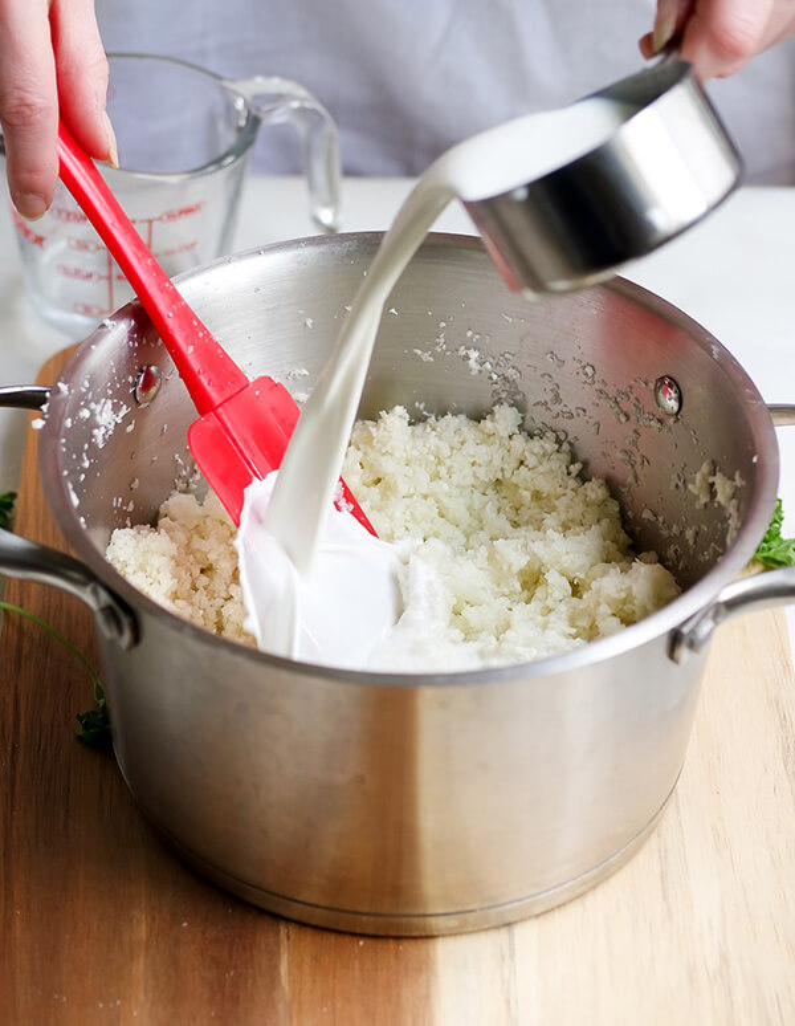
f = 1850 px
nearer of the pouring cream and the stainless steel measuring cup near [615, 188]: The stainless steel measuring cup.
distance from camera to the pot rim: 446 mm.
Euclidean distance the red spatula handle near [151, 284] to the red spatula near [198, 358]: 26 mm.
line length the pouring cream near [293, 507] to the white crumbly food near [461, 553]: 76 mm.
Distance (the stainless steel measuring cup near [615, 188], the pot rim near [494, 672]): 119 mm.
the red spatula distance from viewpoint: 559 mm.
distance camera to the white crumbly food: 607 mm.
